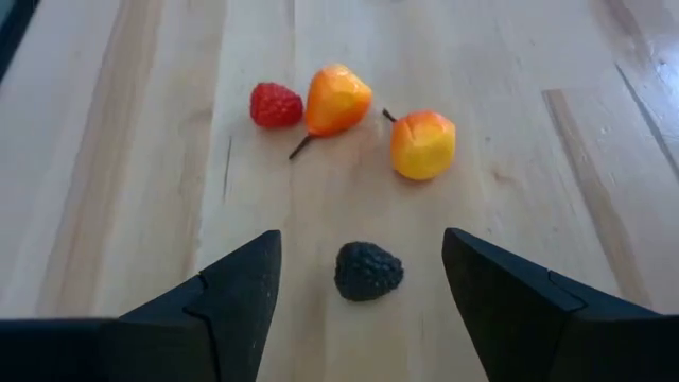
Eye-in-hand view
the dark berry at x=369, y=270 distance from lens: 131 millimeters
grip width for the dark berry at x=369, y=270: 27 millimeters
